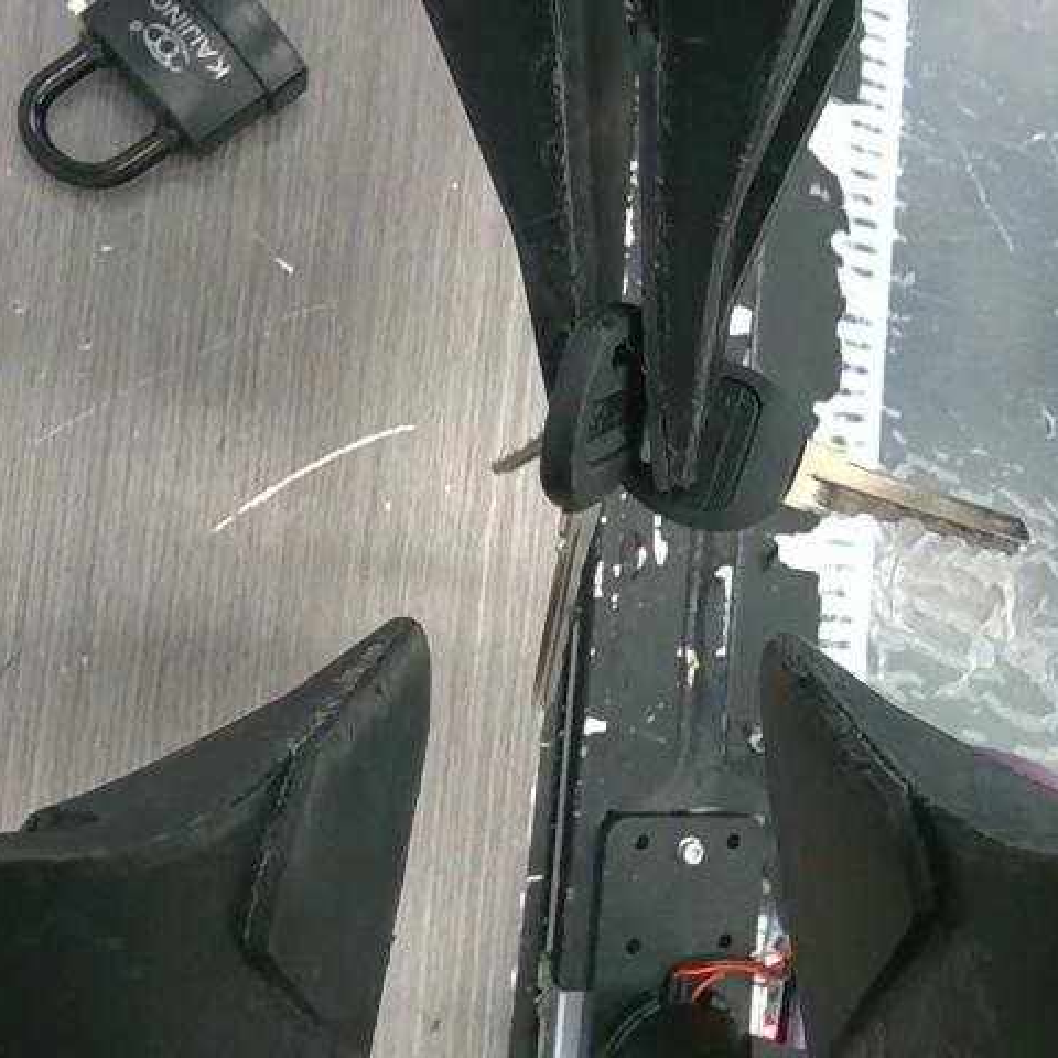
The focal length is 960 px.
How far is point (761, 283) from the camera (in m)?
0.402
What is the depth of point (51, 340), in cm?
31.4
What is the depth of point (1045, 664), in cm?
44.7
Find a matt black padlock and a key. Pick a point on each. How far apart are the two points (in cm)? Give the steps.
Matt black padlock: at (197, 54), depth ≈ 30.7 cm
Key: at (770, 468), depth ≈ 14.4 cm
Offset in the image plane ≈ 21.5 cm
Depth offset = 30.7 - 14.4 = 16.3 cm
Total distance = sqrt(offset in the image plane^2 + depth offset^2) = sqrt(21.5^2 + 16.3^2) = 27.0 cm
